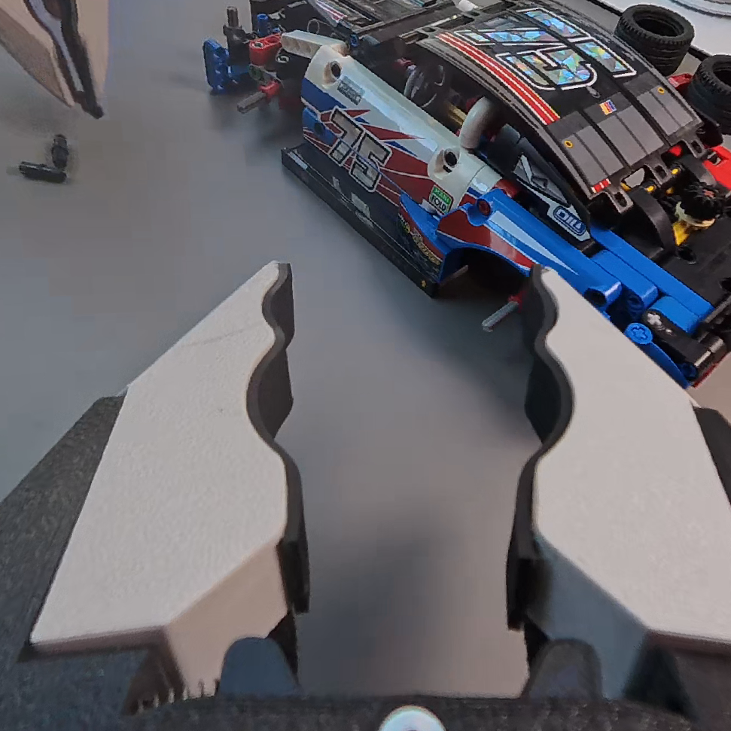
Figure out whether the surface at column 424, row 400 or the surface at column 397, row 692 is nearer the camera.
The surface at column 397, row 692 is nearer the lens.
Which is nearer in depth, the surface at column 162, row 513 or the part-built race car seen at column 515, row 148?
The surface at column 162, row 513 is closer.
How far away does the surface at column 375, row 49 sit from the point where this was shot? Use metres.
I'd say 0.220 m.
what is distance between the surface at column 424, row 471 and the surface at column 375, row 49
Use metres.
Roughly 0.155 m.
